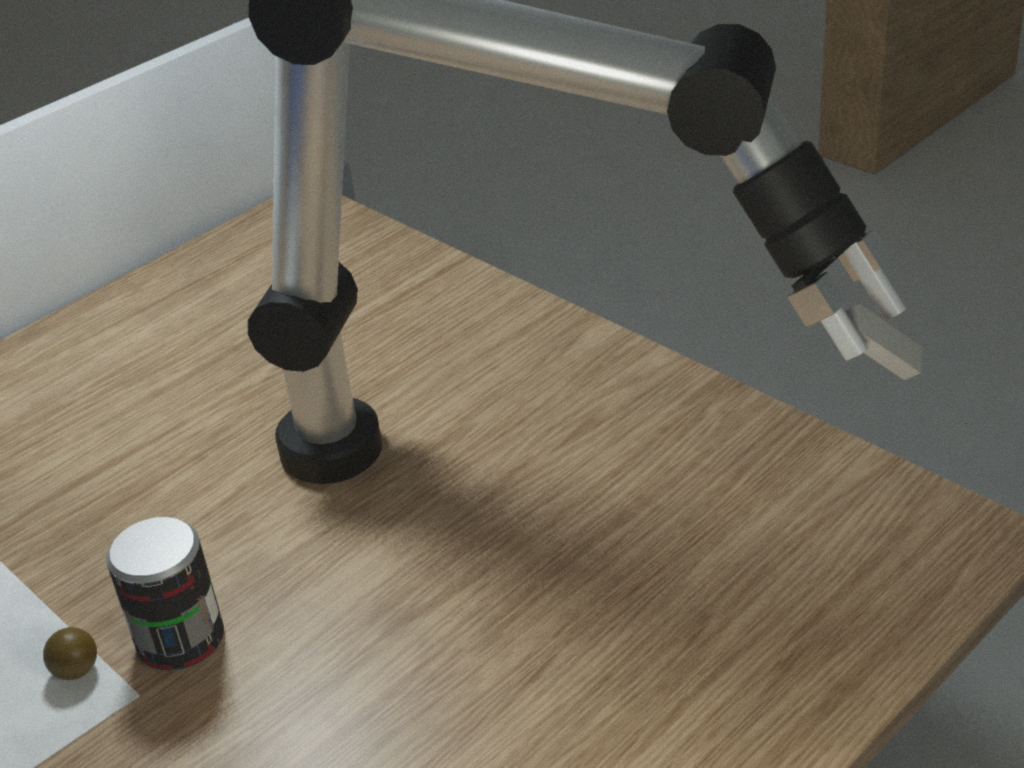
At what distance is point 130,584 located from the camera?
3.749ft

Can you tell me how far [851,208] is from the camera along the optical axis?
1.150 meters

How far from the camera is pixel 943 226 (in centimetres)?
293.2

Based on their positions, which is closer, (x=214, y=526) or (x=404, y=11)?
(x=404, y=11)

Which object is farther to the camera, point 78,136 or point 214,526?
point 78,136

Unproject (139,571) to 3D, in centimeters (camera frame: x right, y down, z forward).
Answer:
(-29.0, 14.6, 114.3)

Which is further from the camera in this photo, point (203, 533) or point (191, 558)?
point (203, 533)

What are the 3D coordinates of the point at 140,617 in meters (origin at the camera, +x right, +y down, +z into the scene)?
(-0.295, 0.185, 1.165)

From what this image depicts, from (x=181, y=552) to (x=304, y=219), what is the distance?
0.289 meters

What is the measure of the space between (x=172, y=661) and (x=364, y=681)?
15.8cm

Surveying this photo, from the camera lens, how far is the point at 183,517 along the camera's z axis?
53.41 inches

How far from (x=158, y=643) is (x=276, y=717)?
0.115m

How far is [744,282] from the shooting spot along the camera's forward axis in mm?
2829

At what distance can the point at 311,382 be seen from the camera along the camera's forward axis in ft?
4.353

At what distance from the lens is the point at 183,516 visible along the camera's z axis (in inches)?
53.45

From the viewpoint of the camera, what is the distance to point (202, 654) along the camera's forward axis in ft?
3.946

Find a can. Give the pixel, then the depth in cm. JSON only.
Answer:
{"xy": [166, 593], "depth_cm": 115.0}

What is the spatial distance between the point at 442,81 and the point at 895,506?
2542 mm
